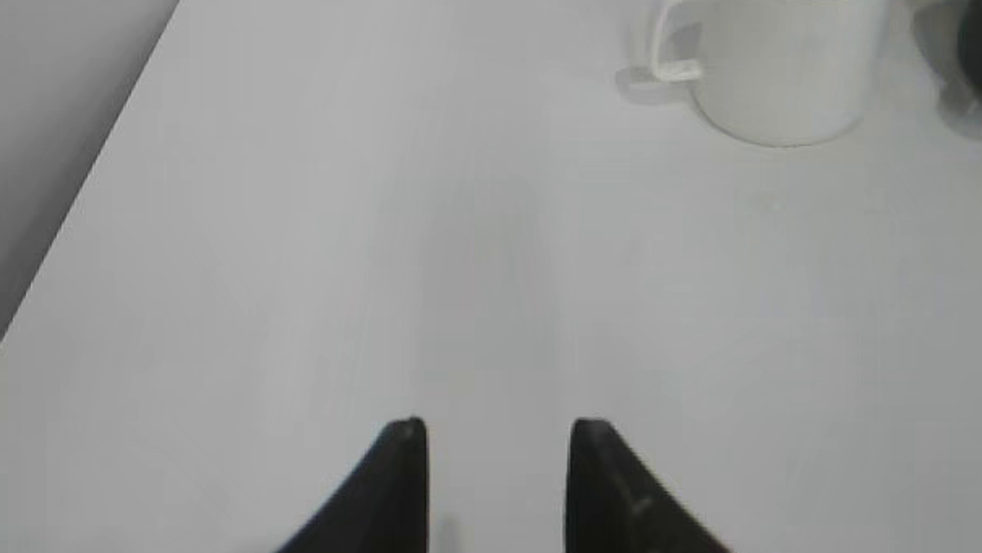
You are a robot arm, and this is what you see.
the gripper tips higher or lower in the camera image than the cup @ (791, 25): Lower.
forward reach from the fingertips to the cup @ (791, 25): 27.3 cm.
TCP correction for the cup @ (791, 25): Right 13.7 cm; up 4.4 cm.
